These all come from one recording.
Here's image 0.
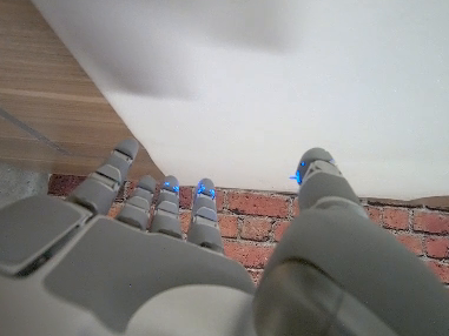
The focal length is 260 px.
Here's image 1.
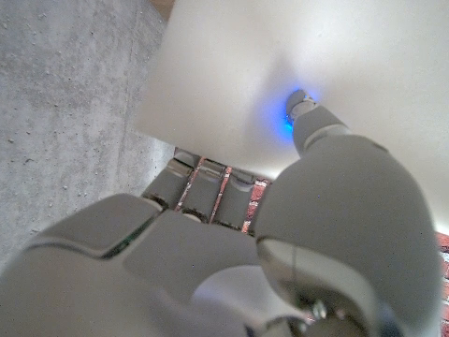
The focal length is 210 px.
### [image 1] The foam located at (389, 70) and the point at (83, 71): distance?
56.5 centimetres

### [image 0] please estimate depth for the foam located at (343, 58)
18.7 centimetres

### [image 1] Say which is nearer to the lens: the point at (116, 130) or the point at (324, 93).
the point at (324, 93)

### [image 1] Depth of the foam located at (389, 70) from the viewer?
11.7 centimetres

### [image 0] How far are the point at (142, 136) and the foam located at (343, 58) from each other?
24.2 centimetres

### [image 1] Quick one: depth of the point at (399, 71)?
11.6 centimetres

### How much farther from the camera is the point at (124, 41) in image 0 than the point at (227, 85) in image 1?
3.3 centimetres

